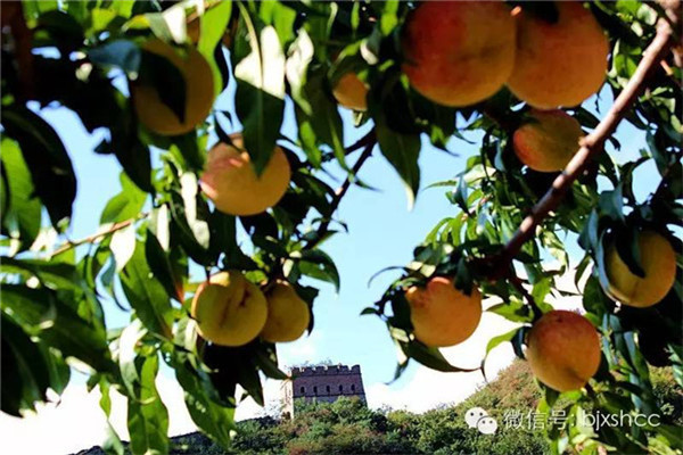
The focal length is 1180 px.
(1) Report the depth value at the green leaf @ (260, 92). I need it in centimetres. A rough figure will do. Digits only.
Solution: 88
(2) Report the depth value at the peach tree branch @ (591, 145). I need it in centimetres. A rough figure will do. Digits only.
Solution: 107
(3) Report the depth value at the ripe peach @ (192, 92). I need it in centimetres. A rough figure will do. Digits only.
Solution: 87
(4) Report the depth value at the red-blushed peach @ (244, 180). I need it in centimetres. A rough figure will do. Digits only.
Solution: 99
